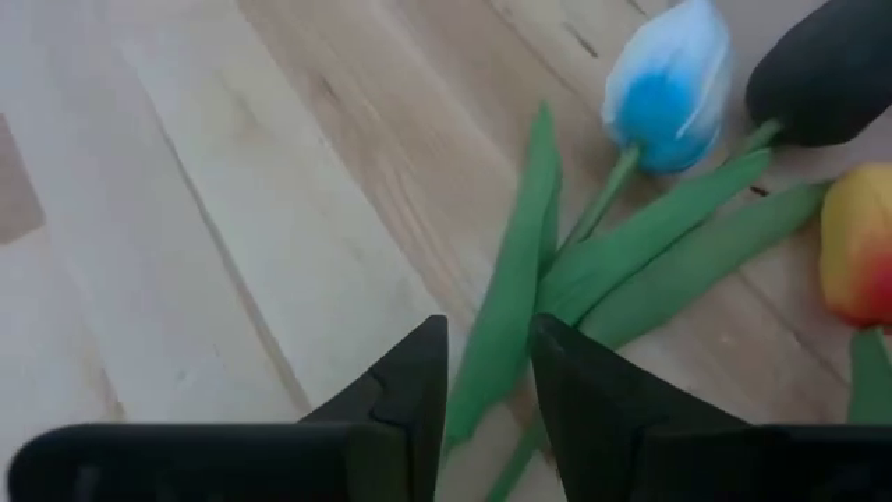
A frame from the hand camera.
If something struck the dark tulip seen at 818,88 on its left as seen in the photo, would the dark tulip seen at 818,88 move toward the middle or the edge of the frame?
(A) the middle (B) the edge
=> B
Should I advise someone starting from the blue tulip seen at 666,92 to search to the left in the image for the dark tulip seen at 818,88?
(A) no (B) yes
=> A
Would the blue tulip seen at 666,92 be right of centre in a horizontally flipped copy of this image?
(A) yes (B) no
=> B
